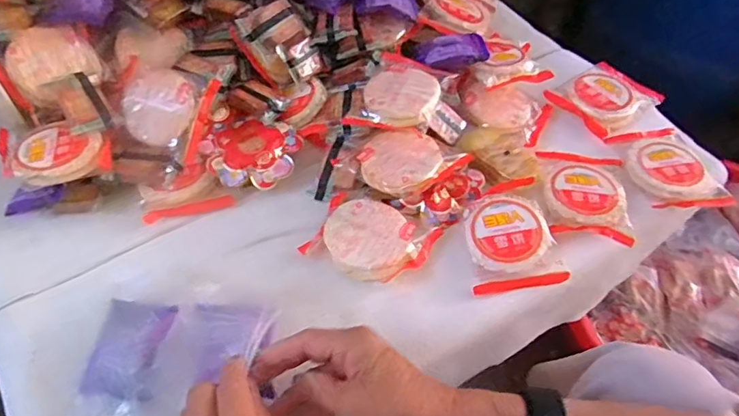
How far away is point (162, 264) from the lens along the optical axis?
45.7 centimetres

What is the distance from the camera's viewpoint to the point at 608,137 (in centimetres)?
56.0

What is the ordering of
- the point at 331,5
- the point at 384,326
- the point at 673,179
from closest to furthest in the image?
the point at 384,326, the point at 673,179, the point at 331,5

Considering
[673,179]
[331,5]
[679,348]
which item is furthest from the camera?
[679,348]

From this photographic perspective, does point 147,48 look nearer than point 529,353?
Yes

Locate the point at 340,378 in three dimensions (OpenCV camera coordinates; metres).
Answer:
(-0.021, 0.120, 0.351)

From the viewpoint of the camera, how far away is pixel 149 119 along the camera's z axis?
20.03 inches

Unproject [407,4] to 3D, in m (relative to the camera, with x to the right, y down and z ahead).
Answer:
(0.043, -0.229, 0.595)

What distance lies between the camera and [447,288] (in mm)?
453

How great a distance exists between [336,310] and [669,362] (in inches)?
10.65

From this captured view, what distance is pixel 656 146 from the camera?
21.28 inches

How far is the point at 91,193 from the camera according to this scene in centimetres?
49.8

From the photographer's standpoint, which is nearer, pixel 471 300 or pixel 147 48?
pixel 471 300

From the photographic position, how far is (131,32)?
0.538m

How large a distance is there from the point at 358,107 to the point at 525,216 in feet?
0.659

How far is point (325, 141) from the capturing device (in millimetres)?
541

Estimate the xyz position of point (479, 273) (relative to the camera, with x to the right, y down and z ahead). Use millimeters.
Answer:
(98, 60, 456)

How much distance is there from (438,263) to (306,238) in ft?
0.408

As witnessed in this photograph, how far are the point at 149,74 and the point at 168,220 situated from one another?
0.148 metres

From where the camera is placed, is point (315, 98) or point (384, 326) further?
point (315, 98)

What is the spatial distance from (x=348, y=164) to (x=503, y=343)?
0.229 meters

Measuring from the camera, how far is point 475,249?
46.6 centimetres

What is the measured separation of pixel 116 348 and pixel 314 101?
30.7cm
